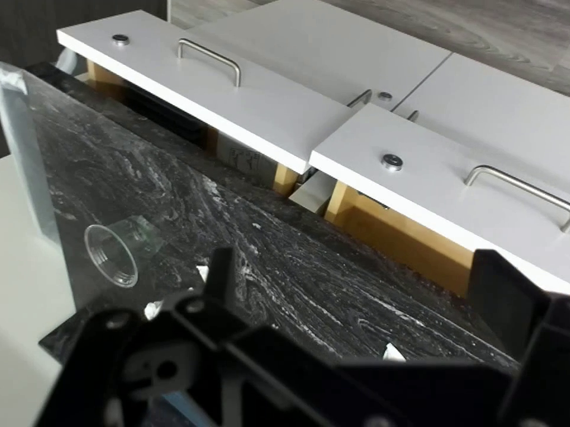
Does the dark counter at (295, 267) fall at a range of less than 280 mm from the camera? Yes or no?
no

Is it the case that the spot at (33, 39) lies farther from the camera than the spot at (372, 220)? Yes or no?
yes

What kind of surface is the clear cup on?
A dark, marble-patterned counter

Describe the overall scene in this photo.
A tilted view shows a dark, marbled counter with a clear plastic cup and a few small white scraps on it. Beyond it are white cabinets with metal handles and round locks, and some of the drawers are pulled open. Black gripper parts fill the bottom edge of the view.

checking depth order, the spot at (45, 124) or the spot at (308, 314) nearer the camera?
the spot at (308, 314)

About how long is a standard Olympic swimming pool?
50 metres

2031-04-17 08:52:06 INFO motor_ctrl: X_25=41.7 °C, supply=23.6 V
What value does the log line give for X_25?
The log line gives X_25 as 41.7 °C.

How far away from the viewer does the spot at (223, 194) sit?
520 mm

